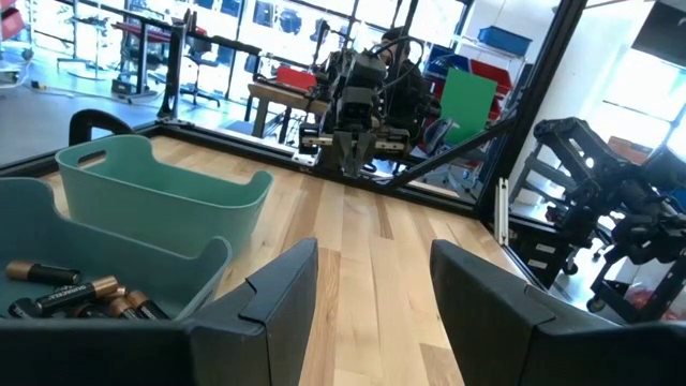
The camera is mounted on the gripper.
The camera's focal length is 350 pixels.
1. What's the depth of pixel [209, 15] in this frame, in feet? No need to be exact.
Approx. 9 ft.
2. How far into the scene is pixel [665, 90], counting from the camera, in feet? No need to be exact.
Approx. 10 ft.
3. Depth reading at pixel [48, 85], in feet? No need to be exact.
Approx. 10 ft.
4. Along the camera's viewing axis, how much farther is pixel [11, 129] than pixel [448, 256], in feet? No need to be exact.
Approx. 7 ft.
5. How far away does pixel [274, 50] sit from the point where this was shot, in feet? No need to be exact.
Approx. 9 ft.
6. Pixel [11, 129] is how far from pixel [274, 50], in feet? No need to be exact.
Approx. 6 ft.
